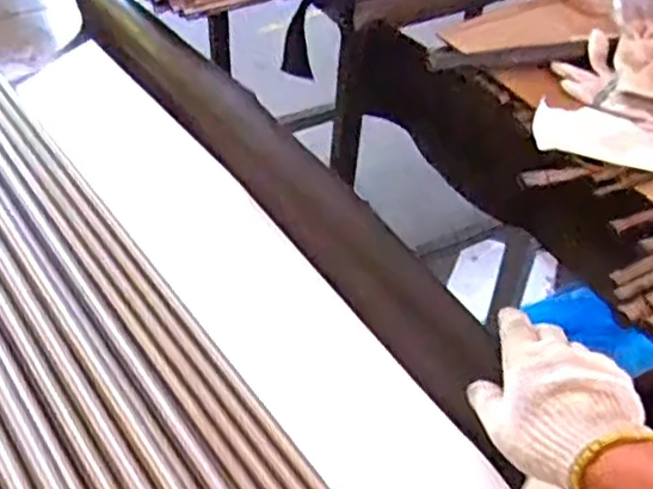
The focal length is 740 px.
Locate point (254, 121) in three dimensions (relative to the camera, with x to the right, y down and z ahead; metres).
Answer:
(-0.084, -0.146, 0.874)

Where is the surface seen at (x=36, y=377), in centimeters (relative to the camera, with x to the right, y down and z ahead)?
(-26.8, 12.3, 69.2)

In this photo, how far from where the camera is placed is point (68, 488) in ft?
2.01

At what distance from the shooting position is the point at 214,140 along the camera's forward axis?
0.93 meters

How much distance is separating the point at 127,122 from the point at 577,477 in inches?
28.88

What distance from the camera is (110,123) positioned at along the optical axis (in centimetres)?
98.4

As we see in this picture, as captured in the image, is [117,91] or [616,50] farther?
[117,91]

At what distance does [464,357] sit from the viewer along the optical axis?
0.66m

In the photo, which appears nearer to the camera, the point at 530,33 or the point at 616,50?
the point at 616,50

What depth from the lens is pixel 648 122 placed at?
2.770 feet

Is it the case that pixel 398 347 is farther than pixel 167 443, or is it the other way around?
pixel 398 347

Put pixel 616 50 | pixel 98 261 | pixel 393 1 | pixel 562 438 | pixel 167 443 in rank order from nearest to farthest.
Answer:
pixel 562 438 < pixel 167 443 < pixel 98 261 < pixel 616 50 < pixel 393 1

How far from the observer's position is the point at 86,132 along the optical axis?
973 millimetres

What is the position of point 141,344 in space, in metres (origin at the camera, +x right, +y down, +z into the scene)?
(-0.185, 0.100, 0.746)

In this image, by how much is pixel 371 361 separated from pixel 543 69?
1.462 feet

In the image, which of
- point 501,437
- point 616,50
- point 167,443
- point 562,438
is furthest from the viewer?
point 616,50

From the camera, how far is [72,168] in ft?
3.05

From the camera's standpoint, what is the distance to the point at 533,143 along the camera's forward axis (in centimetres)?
82.8

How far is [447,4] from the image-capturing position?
1.16m

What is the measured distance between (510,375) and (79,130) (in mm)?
670

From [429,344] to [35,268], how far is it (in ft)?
1.39

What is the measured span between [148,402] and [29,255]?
23.6 centimetres

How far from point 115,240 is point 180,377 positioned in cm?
21.4
